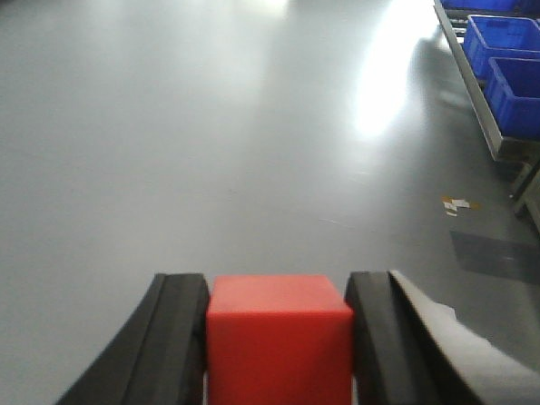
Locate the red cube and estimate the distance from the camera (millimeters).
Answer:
(279, 342), 101 millimeters

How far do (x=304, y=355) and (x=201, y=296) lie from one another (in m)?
0.027

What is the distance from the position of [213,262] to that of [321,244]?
0.363m

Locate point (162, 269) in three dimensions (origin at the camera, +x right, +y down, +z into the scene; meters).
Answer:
(-0.313, 0.195, 1.332)

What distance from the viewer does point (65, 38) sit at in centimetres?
222.7

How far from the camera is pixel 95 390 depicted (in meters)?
0.076

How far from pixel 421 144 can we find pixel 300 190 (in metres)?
0.696

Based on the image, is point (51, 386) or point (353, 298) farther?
point (51, 386)

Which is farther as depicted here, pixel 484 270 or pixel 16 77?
pixel 16 77

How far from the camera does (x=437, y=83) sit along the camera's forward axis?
247.3 cm

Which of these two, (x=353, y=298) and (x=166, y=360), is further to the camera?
(x=353, y=298)

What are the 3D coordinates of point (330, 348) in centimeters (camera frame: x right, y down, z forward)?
(1.4, 3.2, 10.2)

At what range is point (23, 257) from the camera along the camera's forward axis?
1.292m

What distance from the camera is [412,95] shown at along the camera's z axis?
2.334m

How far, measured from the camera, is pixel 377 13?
124.32 inches

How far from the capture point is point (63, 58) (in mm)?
2090

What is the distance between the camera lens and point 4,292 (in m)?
1.207

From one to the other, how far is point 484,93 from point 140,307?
213.3 centimetres
